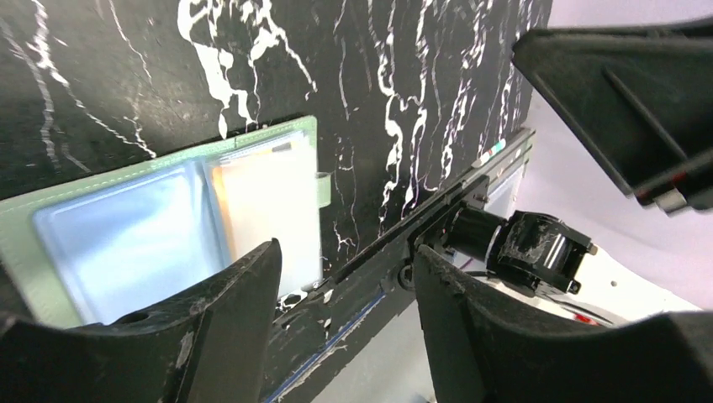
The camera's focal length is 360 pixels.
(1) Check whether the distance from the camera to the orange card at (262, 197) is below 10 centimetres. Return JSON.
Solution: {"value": false}
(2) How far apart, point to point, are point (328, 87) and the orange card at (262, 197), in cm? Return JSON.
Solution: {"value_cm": 8.3}
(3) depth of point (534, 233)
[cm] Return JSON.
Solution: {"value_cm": 38.9}
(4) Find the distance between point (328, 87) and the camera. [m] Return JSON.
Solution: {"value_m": 0.233}
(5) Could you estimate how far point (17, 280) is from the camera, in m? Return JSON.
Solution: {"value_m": 0.139}
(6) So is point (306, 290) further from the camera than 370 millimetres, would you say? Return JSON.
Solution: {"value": false}
